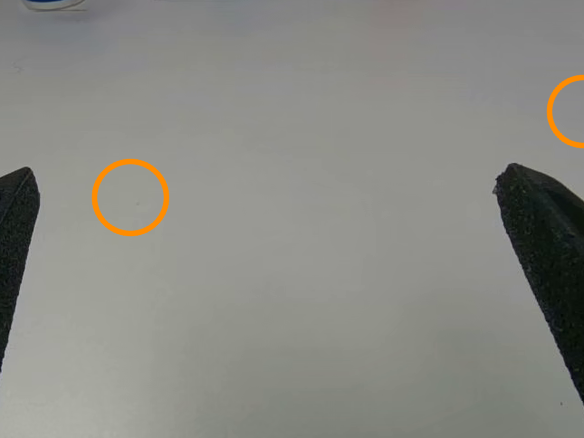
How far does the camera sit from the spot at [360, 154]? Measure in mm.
351 mm
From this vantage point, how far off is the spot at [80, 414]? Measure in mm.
226 mm
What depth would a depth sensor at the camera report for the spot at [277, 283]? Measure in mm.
277 mm
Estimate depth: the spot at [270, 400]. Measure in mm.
235 mm
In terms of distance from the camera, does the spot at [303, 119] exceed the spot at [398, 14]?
No
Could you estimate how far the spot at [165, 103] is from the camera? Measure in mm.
385 mm
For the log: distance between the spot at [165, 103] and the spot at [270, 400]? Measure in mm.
226 mm
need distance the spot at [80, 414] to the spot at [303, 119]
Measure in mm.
224 mm
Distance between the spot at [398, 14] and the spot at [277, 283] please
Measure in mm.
300 mm
